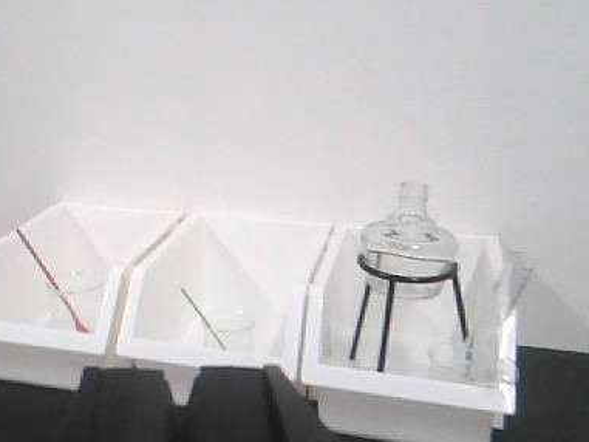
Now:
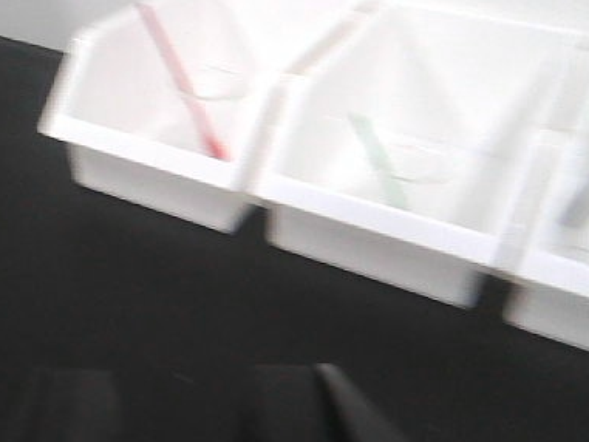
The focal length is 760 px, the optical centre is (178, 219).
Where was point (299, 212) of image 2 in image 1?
[149, 363]
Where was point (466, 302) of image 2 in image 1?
hidden
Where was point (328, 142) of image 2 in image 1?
[167, 314]
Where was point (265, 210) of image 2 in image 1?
[127, 373]
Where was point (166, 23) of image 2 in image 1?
[37, 243]
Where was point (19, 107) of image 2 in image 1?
out of view
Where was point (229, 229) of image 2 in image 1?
hidden
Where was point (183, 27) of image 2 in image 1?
[50, 245]
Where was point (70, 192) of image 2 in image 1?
out of view
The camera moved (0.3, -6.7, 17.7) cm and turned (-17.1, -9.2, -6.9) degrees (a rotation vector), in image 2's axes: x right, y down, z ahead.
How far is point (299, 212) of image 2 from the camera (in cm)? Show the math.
Match in image 1: (149, 363)
Lens distortion: small
Without the rotation = (149, 363) rotated by (17.1, 9.2, 6.9) degrees = (268, 137)
Shift in y = 137 - 212 = -75 px
Pixels from centre = 137 - 219 = -82 px
Depth = (focal length · move down - pixels from centre · move ahead) / shift = (760 · (-6.7) - (-82) · 17.7) / (-75) = (-5092 - (-1451.4)) / (-75) = -3640.6 / (-75) = 48.5 cm
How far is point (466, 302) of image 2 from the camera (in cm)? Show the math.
Match in image 1: hidden, so can't triangulate
Estimated depth ≈ 47.9 cm
